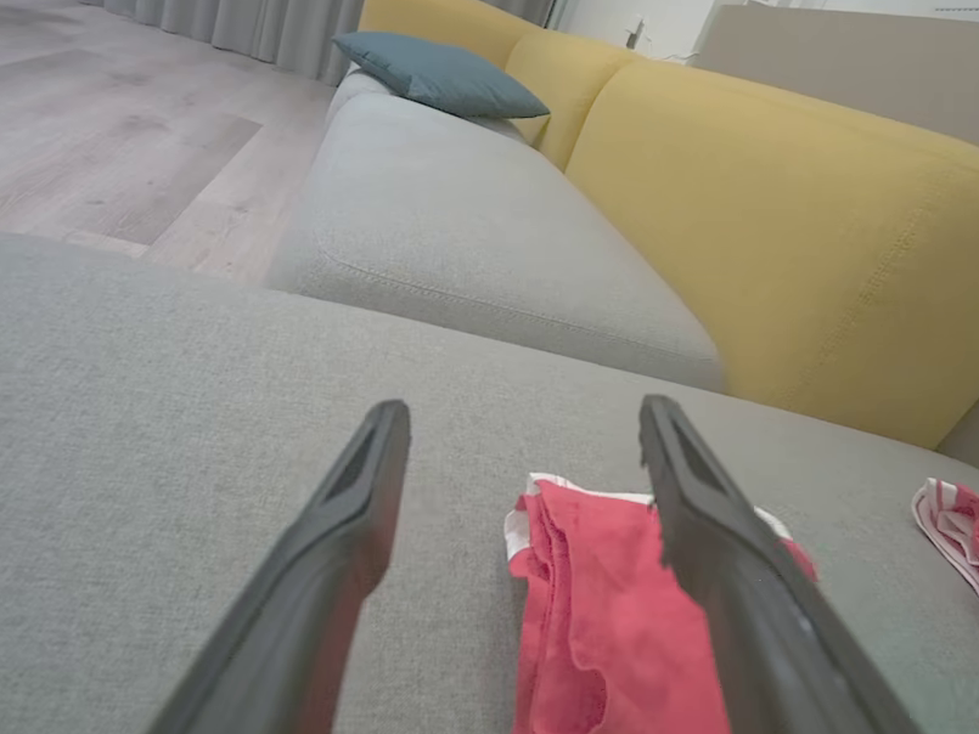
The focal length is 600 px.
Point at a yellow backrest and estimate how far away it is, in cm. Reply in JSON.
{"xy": [812, 231], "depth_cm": 74.4}
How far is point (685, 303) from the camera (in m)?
0.96
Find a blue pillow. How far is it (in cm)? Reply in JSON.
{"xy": [440, 77], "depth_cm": 156.7}
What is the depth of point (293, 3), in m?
3.15
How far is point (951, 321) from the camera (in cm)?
69.5
